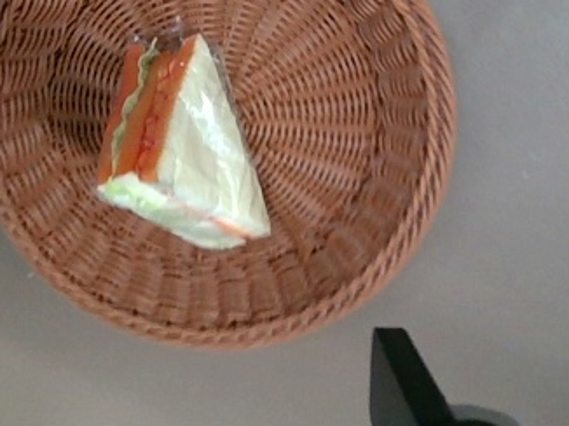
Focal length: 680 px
Input: The sandwich: left or right of the hand?
Output: left
Input: How far forward is the sandwich, measured from the fingertips along where the gripper points? Answer in cm.
Output: approximately 18 cm
